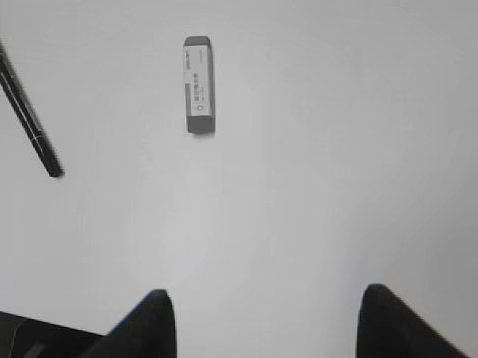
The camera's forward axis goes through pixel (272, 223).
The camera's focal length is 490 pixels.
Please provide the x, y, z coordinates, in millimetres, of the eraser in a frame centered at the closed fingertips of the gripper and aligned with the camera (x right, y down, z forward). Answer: (-45, -132, 185)
